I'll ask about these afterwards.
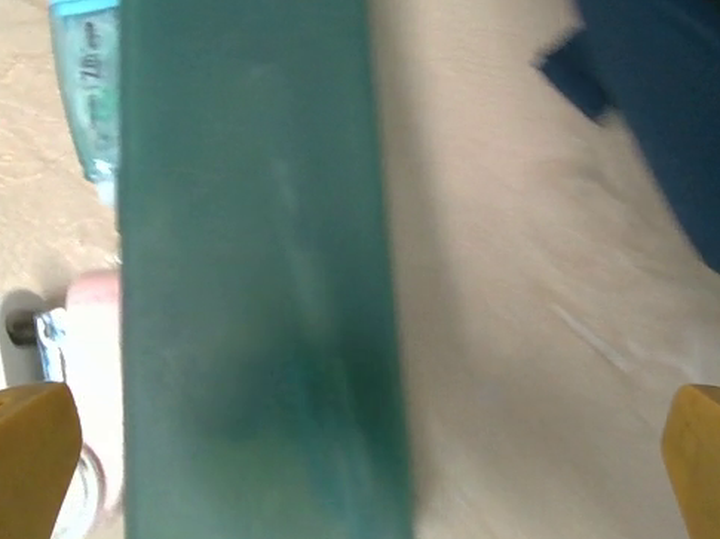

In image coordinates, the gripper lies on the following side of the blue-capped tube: right.
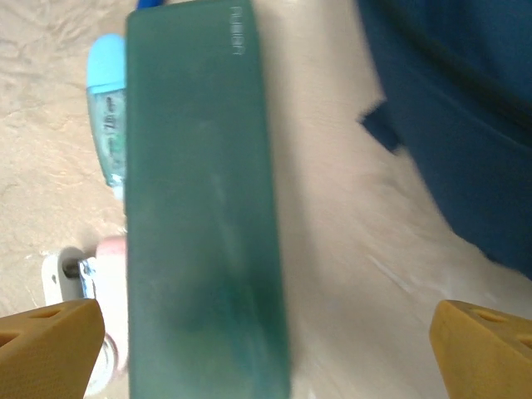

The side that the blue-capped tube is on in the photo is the left.
